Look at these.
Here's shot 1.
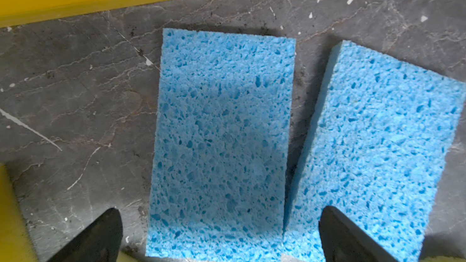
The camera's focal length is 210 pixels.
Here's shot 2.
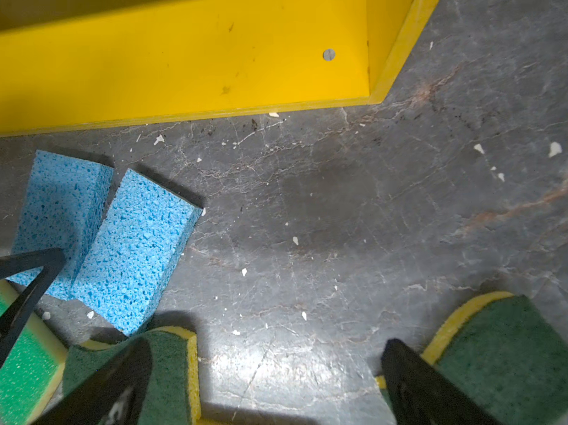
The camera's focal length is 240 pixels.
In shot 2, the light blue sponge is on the left.
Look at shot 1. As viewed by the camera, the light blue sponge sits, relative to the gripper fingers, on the right.
